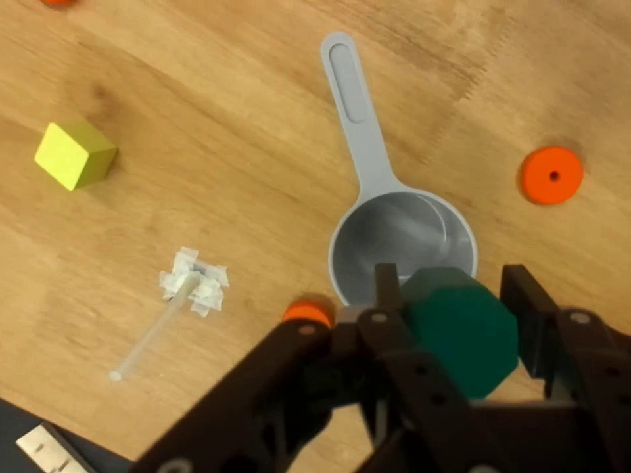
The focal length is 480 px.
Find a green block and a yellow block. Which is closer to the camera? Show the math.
Green block: pixel (465, 345), depth ≈ 14.6 cm
Yellow block: pixel (75, 156), depth ≈ 29.2 cm
Compare the depths: 14.6 < 29.2
Answer: green block
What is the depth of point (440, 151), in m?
0.315
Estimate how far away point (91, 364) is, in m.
0.375
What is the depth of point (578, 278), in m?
0.336
